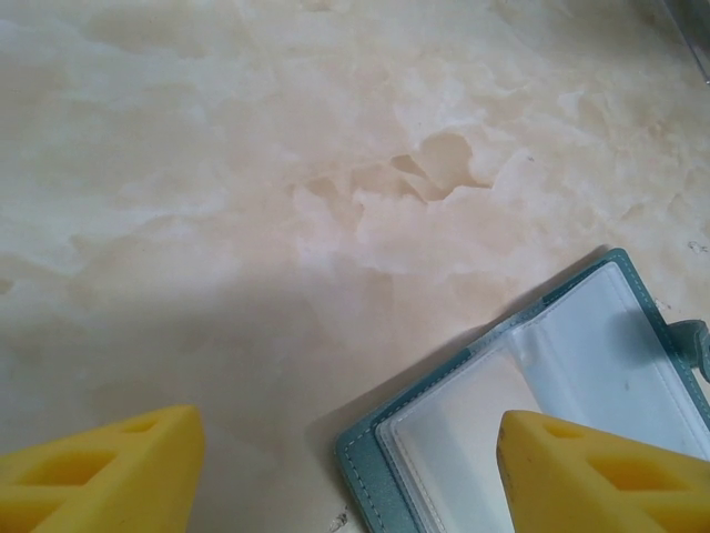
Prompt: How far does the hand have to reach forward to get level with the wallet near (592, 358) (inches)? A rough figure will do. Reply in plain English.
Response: Looks like 3 in.

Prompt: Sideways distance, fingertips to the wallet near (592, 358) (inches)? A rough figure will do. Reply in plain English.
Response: About 4 in right.

